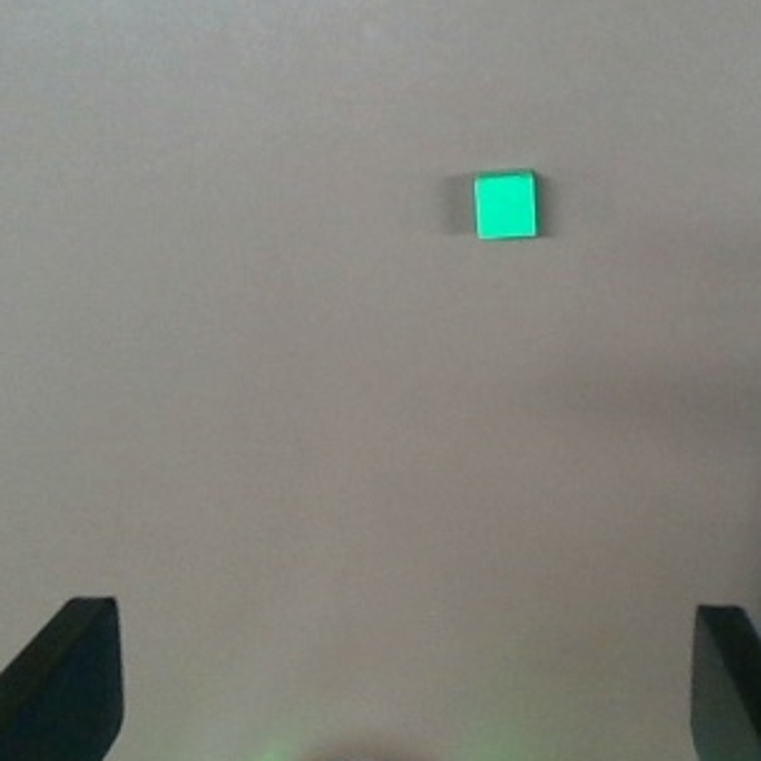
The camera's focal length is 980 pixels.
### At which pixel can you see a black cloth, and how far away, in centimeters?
no black cloth in view

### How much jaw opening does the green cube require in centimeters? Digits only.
4.0

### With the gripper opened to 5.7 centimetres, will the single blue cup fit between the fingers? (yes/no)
can't see any single blue cup

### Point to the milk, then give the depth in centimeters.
not found

